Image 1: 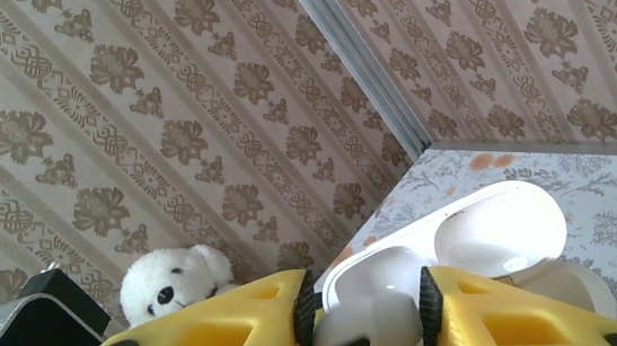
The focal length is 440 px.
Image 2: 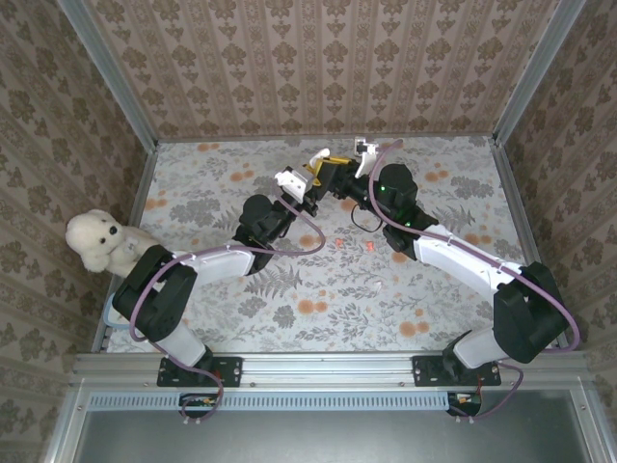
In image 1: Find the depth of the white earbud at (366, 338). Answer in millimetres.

81 millimetres

